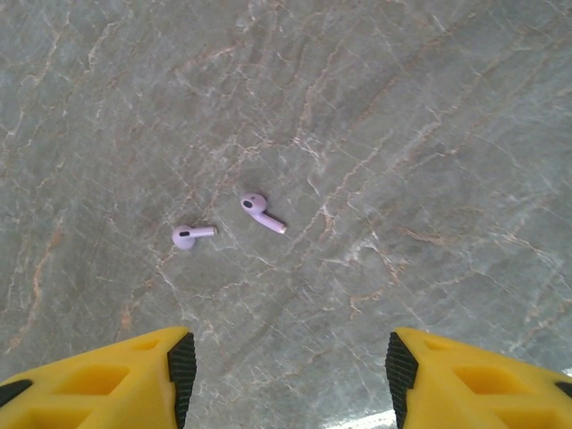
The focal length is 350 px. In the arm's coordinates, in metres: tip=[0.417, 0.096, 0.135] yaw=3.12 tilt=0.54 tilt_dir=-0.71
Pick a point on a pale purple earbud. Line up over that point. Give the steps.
Pale purple earbud: pixel (253, 203)
Spot straight below the gripper: (376, 250)
Offset right in the picture: about -0.072 m
Offset up in the picture: about 0.025 m
Picture right, in the arm's axes = (cos(yaw), sin(yaw)) = (cos(3.12), sin(3.12)) = (-1.000, 0.022)
Picture up, in the arm's axes = (-sin(yaw), cos(yaw)) = (-0.022, -1.000)
Move = offset right * picture right + offset up * picture up = -0.072 * (-1.000, 0.022) + 0.025 * (-0.022, -1.000) = (0.071, -0.027) m
Goal = tip + move = (0.417, 0.096) + (0.071, -0.027) = (0.488, 0.069) m
Distance to move = sqrt(0.071^2 + (-0.027)^2) = 0.076 m
Lined up already (within 0.02 m)? 0.076 >= 0.02, so no
